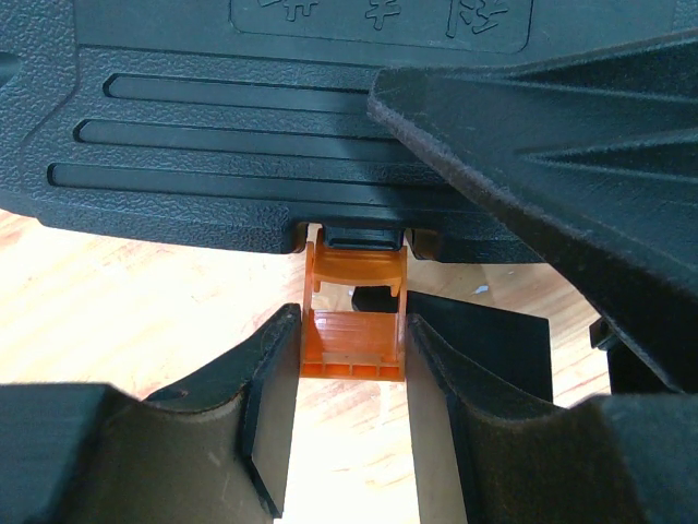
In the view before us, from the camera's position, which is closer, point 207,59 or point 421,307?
point 207,59

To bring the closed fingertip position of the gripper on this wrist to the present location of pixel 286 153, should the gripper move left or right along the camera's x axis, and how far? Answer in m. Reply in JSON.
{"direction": "left", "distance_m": 0.018}

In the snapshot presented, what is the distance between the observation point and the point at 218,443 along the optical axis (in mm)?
57

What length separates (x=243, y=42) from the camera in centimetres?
11.1

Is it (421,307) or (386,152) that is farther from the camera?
(421,307)

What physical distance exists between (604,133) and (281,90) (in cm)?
7.9

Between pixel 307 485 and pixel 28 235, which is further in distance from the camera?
pixel 307 485

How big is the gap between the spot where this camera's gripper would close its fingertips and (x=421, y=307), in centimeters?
2.8

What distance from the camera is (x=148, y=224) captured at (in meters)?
0.120

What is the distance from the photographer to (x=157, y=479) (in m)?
0.047

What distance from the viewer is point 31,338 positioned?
7.56 inches

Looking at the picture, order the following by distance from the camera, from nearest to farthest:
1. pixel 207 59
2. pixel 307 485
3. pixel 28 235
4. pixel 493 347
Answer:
pixel 207 59 → pixel 493 347 → pixel 28 235 → pixel 307 485

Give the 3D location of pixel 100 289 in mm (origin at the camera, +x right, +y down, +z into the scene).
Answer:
(-114, 11, 189)

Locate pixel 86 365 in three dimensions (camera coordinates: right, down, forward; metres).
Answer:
(-0.125, 0.046, 0.196)

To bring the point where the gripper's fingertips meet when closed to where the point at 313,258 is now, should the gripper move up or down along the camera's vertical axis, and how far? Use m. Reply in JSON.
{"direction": "up", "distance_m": 0.021}

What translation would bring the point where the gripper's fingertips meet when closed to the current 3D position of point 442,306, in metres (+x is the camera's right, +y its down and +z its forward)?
(0.034, -0.003, 0.013)

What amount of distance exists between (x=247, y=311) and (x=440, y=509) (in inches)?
5.28

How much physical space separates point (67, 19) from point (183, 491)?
0.391ft

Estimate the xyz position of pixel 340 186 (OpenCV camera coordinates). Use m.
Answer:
(-0.004, -0.022, 0.119)

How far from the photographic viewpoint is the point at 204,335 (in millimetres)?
196

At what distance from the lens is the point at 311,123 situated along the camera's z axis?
0.380 ft

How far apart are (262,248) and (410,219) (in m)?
0.044

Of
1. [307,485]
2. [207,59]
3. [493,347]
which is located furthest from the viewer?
[307,485]

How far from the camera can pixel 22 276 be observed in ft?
0.611

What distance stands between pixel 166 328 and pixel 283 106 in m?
0.126

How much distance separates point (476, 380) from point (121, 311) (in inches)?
6.62

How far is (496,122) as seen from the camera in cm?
7.7
